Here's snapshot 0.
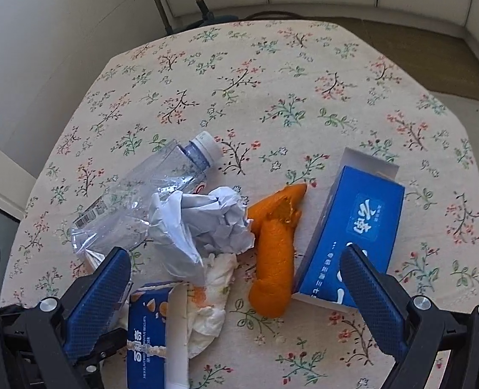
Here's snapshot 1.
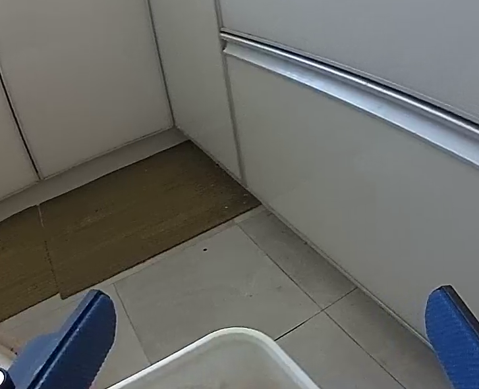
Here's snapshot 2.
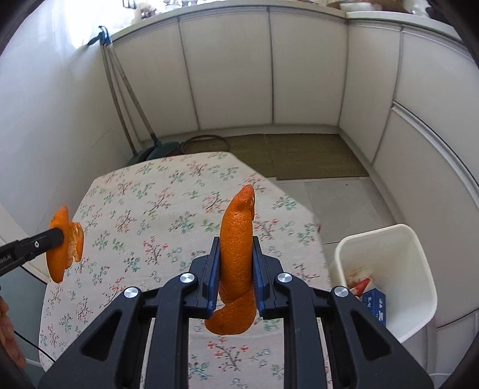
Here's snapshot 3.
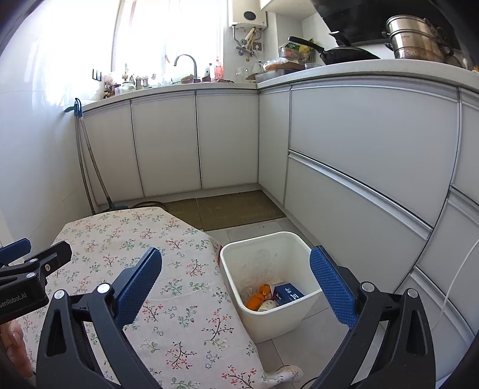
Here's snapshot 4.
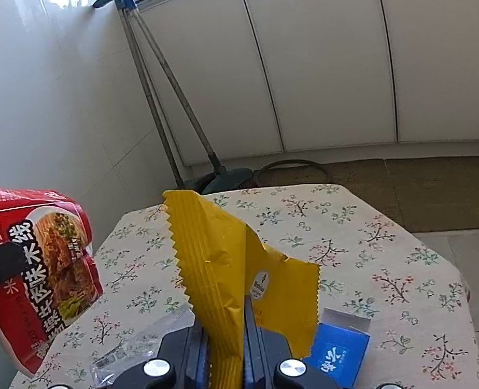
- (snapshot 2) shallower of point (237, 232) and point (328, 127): Point (237, 232)
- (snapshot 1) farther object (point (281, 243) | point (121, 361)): Point (281, 243)
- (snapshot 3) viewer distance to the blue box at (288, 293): 46.3 centimeters
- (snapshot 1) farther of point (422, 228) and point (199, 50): Point (199, 50)
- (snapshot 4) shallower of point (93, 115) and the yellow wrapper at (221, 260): The yellow wrapper at (221, 260)
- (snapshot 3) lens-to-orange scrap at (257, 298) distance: 50.8 centimeters
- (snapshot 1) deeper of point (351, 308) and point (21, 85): Point (21, 85)
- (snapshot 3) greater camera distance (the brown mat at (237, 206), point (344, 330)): The brown mat at (237, 206)
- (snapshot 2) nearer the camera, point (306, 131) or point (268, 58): Point (268, 58)
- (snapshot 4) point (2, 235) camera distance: 14.0 centimeters
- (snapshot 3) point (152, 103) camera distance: 92.6 centimeters
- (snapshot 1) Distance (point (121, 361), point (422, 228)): 53.5 centimeters
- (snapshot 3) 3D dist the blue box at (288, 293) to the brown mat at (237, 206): 78.1 centimeters
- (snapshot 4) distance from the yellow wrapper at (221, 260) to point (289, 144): 104.7 centimeters
